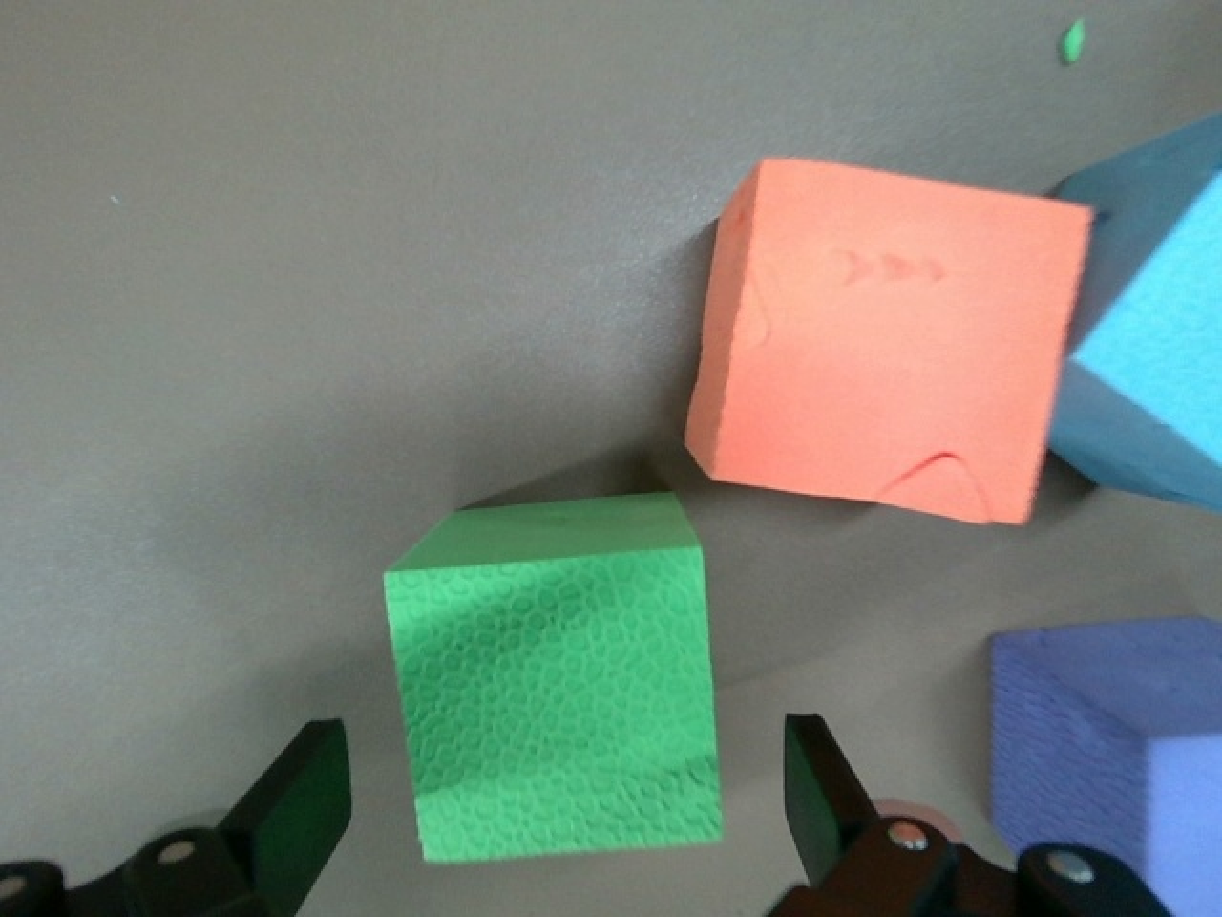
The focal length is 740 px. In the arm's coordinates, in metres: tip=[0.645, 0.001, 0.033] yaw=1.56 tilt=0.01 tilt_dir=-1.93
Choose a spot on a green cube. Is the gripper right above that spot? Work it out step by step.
Green cube: at (558, 698)
Going straight down, the gripper lands at: (567, 730)
Gap right in the picture ≈ 0.001 m
Gap up in the picture ≈ 0.018 m
Picture right, in the arm's axes = (cos(yaw), sin(yaw)) = (cos(1.56), sin(1.56)) = (0.011, 1.000)
Picture up, in the arm's axes = (-sin(yaw), cos(yaw)) = (-1.000, 0.011)
Move = gap right × picture right + gap up × picture up = 0.001 × (0.011, 1.000) + 0.018 × (-1.000, 0.011) = (-0.018, 0.001) m
New position = tip + move = (0.645, 0.001) + (-0.018, 0.001) = (0.627, 0.002) m
Length of the move = √((-0.018)² + 0.001²) = 0.018 m
Lined up (within 0.02 m)? 0.018 < 0.02, so yes
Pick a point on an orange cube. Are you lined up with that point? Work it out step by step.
Orange cube: at (883, 344)
Going straight down, the gripper lands at: (567, 730)
Gap right in the picture ≈ 0.062 m
Gap up in the picture ≈ 0.083 m
Picture right, in the arm's axes = (cos(yaw), sin(yaw)) = (cos(1.56), sin(1.56)) = (0.011, 1.000)
Picture up, in the arm's axes = (-sin(yaw), cos(yaw)) = (-1.000, 0.011)
Move = gap right × picture right + gap up × picture up = 0.062 × (0.011, 1.000) + 0.083 × (-1.000, 0.011) = (-0.082, 0.063) m
New position = tip + move = (0.645, 0.001) + (-0.082, 0.063) = (0.563, 0.064) m
Length of the move = √((-0.082)² + 0.063²) = 0.103 m
Lined up (within 0.02 m)? 0.103 ≥ 0.02, so no
